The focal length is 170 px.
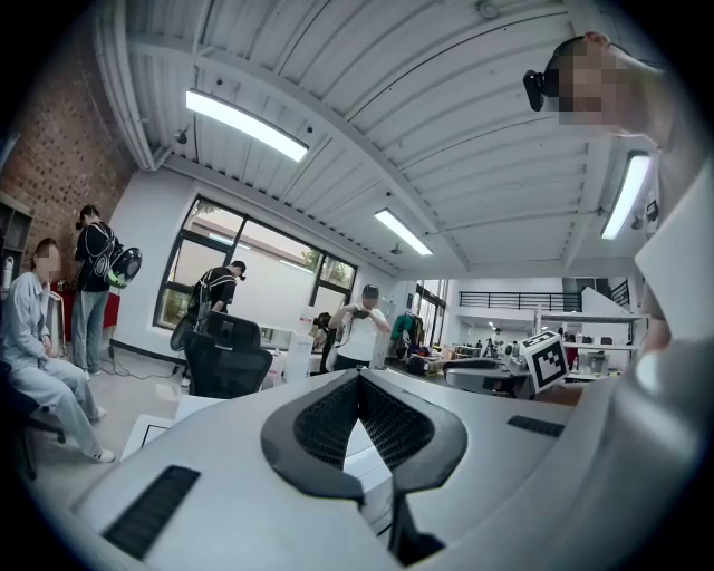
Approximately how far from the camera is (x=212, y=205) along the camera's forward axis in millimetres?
2162

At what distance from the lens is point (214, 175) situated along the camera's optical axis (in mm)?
1847

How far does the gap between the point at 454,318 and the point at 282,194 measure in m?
5.13

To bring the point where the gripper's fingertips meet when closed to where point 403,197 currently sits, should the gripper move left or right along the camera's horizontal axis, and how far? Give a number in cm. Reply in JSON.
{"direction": "right", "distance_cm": 52.0}

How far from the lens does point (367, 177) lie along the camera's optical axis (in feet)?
5.88

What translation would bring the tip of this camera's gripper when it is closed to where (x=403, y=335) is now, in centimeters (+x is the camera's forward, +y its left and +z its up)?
(414.2, -122.4, -118.6)

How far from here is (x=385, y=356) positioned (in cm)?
404.3

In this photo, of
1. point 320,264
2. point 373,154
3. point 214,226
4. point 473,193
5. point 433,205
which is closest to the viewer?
point 373,154

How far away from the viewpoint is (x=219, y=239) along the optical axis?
2.30 m

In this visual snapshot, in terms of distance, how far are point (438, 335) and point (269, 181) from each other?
5.26 meters

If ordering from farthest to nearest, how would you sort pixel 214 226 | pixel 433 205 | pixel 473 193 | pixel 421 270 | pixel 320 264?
1. pixel 421 270
2. pixel 320 264
3. pixel 214 226
4. pixel 433 205
5. pixel 473 193

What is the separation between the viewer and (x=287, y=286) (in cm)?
312.1

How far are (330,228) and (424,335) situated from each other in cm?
366.3

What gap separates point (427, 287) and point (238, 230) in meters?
4.55

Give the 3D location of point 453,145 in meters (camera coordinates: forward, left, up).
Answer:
(1.114, -0.868, 1.278)

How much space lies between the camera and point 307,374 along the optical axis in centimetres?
274.3

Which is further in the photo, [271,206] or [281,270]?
[281,270]

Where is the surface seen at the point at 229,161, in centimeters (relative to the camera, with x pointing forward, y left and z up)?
(166.8, 175.7, 176.2)

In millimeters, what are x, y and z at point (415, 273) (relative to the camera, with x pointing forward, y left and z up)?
(4109, -1494, 361)

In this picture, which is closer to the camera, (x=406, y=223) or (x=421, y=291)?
(x=406, y=223)

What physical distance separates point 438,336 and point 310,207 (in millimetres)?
4558

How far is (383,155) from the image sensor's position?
1413mm

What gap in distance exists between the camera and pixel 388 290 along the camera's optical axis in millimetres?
4378

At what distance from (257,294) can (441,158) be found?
3.28 metres

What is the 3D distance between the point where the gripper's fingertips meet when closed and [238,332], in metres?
0.93

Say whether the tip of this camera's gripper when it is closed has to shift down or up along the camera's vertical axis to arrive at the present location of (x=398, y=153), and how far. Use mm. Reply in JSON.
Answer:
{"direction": "up", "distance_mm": 1380}

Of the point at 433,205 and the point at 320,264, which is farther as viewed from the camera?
the point at 320,264
